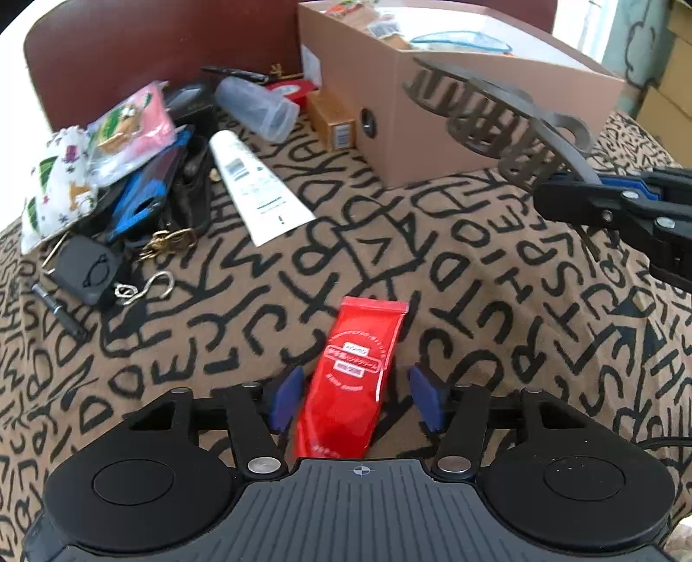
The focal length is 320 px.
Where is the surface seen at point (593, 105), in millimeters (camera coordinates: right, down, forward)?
(247, -199, 228)

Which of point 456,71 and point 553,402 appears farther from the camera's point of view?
point 456,71

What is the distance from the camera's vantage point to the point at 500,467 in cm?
5.6

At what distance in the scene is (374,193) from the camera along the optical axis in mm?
242

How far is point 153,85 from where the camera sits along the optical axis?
0.23m

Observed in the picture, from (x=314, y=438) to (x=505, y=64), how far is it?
0.844ft

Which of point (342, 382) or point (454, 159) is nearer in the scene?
point (342, 382)

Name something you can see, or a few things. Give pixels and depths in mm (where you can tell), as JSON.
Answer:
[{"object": "pen", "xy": [56, 309]}, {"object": "box", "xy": [425, 148], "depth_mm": 224}, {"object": "clip", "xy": [498, 117], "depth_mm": 114}, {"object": "red sachet", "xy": [351, 376], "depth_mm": 139}]

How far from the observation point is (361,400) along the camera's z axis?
134 mm

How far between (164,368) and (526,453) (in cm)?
18.2

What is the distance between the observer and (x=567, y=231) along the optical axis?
230 millimetres

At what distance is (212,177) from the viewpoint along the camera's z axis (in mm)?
245

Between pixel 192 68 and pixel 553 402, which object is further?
pixel 192 68

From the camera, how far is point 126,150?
0.21 metres

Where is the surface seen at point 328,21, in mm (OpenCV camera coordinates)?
(-28, -246, 213)

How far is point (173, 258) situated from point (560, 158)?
241 mm

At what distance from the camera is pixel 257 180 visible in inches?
9.04
